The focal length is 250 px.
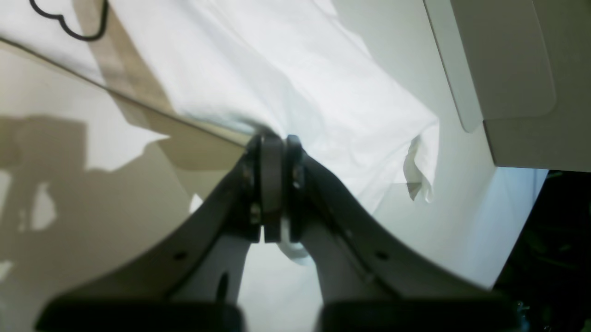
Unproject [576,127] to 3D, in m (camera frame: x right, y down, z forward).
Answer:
(0.381, -0.052, 0.337)

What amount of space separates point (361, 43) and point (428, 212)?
0.249 m

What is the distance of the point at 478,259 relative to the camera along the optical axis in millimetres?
449

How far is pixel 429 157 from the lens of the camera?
1.046ft

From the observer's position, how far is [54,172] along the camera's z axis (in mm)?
165

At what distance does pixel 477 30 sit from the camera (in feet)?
1.150

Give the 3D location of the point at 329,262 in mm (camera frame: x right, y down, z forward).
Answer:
(10, 29, 75)

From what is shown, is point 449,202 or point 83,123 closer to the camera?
point 83,123

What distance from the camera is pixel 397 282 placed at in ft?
0.162

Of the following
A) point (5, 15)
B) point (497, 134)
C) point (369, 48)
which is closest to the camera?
point (5, 15)

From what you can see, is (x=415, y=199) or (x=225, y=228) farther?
(x=415, y=199)

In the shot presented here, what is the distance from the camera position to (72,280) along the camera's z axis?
0.567 ft

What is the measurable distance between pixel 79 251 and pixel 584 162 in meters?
0.594

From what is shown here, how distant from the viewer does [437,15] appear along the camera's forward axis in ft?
1.138

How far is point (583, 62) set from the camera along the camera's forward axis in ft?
0.956

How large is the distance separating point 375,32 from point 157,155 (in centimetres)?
26.6

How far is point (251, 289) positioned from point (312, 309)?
3.27 inches

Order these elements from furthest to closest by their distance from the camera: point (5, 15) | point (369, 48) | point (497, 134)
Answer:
point (497, 134)
point (369, 48)
point (5, 15)

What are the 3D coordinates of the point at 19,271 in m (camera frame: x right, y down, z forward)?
(-0.177, 0.068, 0.159)

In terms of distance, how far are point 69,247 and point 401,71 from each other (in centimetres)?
36.8

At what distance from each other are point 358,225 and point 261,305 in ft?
0.729

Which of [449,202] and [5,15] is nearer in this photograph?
[5,15]

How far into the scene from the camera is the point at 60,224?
0.168 metres
